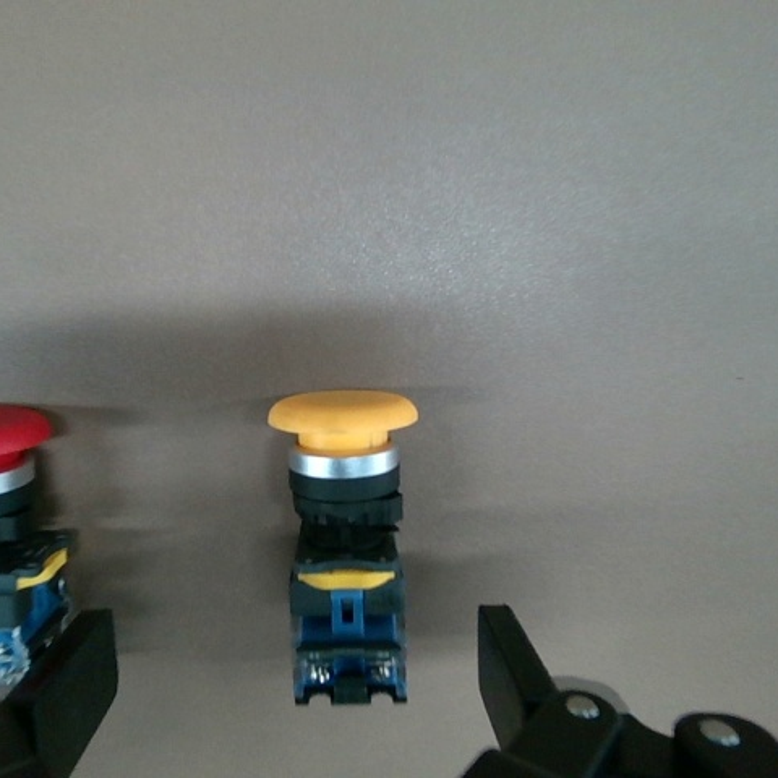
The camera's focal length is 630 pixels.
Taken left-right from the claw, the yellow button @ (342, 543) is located 0.012 meters to the right.
